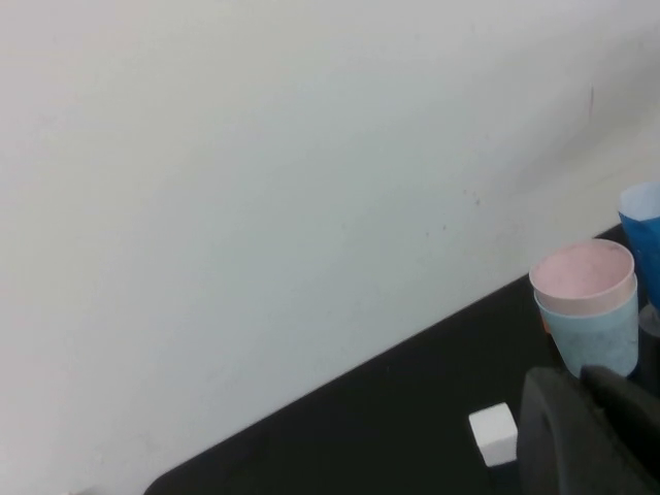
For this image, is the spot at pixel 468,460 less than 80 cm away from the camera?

Yes.

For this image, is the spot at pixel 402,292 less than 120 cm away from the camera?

Yes.

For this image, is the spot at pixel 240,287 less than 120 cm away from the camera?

Yes.

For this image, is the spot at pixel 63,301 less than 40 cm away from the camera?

No.

